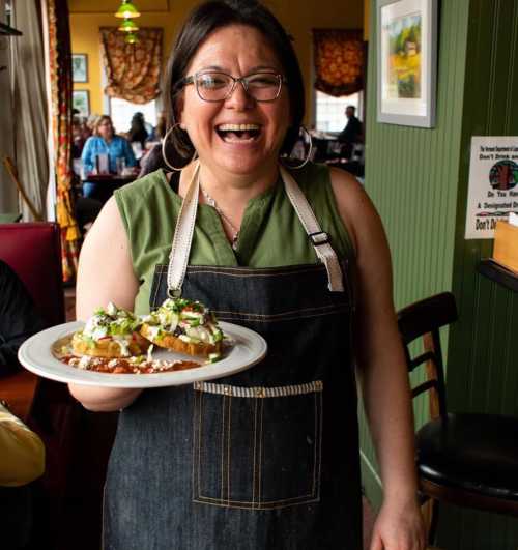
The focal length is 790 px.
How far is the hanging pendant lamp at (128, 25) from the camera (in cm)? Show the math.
Opposite edges: (119, 27), (138, 27)
Real size ≈ 30.0 cm
Size in the image = 138 - 119 = 19 px
Distance = focal length × real size / size in the image = 790 × 30.0 / 19 = 1247.4 cm
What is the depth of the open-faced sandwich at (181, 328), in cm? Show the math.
Opposite edges: (140, 319), (224, 336)
Real size ≈ 12.9 cm
Size in the image = √((224 - 140)² + (336 - 319)²) = 86 px
Distance = focal length × real size / size in the image = 790 × 12.9 / 86 = 118.5 cm
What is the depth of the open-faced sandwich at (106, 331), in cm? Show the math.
Opposite edges: (71, 344), (150, 344)
Real size ≈ 12.0 cm
Size in the image = 150 - 71 = 79 px
Distance = focal length × real size / size in the image = 790 × 12.0 / 79 = 120.0 cm
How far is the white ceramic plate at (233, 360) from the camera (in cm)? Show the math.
Opposite edges: (17, 354), (263, 357)
Real size ≈ 34.4 cm
Size in the image = √((263 - 17)² + (357 - 354)²) = 246 px
Distance = focal length × real size / size in the image = 790 × 34.4 / 246 = 110.5 cm
